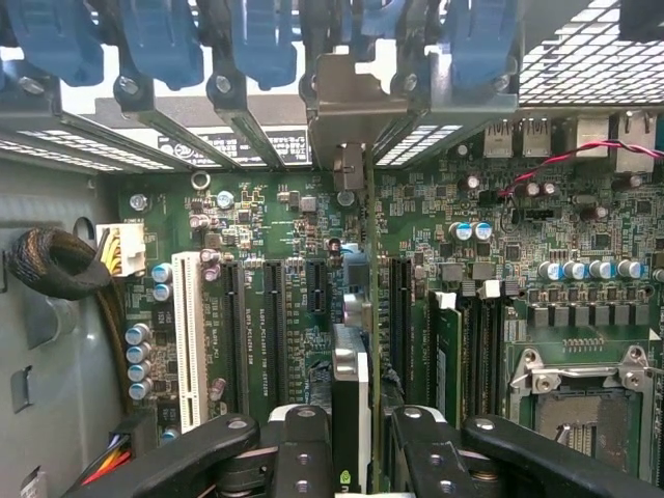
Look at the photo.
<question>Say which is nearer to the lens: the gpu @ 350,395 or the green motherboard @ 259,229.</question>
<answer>The gpu.</answer>
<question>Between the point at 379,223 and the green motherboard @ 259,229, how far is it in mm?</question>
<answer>59mm.</answer>
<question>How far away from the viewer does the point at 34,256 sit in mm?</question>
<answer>136mm.</answer>
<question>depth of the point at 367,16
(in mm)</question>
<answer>78mm.</answer>
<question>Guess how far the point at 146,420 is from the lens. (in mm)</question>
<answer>194mm.</answer>
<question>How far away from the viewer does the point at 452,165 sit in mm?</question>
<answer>198mm.</answer>
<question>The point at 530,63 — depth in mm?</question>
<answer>119mm.</answer>
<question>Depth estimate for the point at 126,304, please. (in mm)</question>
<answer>200mm.</answer>
